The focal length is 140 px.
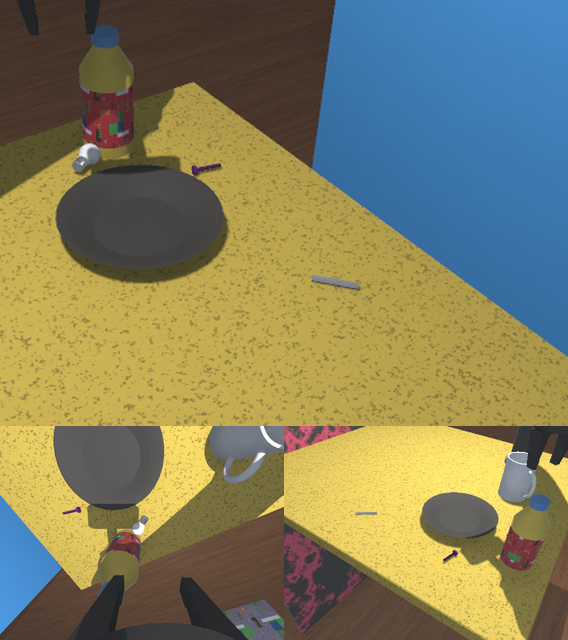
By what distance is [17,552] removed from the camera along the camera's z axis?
51.3cm

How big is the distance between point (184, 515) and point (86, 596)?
65.37 inches

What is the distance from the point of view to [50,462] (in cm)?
24.6

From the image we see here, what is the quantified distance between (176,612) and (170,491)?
1730 mm

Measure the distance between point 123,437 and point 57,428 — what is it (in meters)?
0.10

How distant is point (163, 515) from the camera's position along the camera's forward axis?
0.909 ft

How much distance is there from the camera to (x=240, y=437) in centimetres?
16.1

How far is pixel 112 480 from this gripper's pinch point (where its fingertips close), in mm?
203

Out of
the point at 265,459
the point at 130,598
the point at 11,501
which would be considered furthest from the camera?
the point at 130,598

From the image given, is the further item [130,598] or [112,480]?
[130,598]

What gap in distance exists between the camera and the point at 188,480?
0.25 metres

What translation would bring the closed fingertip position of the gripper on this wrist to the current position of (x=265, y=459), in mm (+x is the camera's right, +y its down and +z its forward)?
(205, -169, 118)

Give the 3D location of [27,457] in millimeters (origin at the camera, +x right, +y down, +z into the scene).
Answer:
(-207, -135, 244)

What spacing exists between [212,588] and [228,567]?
0.914 ft

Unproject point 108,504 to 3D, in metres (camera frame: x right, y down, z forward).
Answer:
(-0.063, -0.053, 0.253)

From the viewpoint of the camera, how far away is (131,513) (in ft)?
0.91

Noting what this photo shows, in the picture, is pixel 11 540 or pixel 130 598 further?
pixel 130 598

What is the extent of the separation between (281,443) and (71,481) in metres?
0.31

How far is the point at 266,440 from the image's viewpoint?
0.449 feet

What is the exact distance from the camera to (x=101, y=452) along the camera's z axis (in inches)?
9.25

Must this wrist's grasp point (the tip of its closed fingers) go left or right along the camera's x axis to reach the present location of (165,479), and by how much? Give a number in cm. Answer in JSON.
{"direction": "right", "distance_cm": 3.4}

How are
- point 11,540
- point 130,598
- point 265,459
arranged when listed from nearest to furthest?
1. point 265,459
2. point 11,540
3. point 130,598

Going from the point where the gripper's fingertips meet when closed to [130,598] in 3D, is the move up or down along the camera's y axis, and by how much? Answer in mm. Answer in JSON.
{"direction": "down", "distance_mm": 698}

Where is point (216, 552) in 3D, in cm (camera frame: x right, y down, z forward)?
(71.1, 18.9, 129.8)

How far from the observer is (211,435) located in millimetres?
219

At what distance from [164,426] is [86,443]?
0.440 ft
